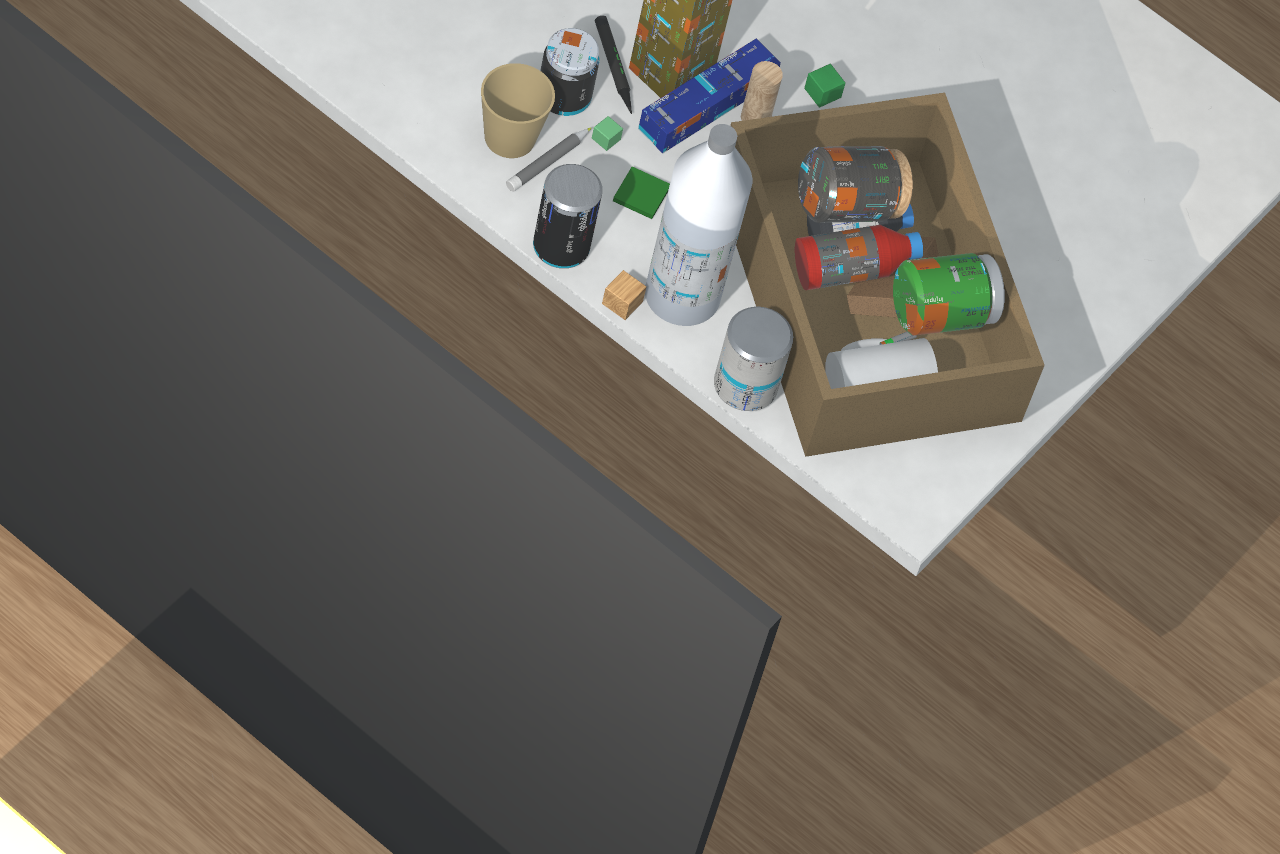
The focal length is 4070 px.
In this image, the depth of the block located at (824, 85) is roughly 4.81 metres.
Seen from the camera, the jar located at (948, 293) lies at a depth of 4.53 metres.
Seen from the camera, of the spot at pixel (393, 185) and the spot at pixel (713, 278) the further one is the spot at pixel (393, 185).
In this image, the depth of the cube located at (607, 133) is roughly 4.74 metres.
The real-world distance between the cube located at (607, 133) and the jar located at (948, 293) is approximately 0.47 metres.
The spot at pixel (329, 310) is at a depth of 4.24 metres.
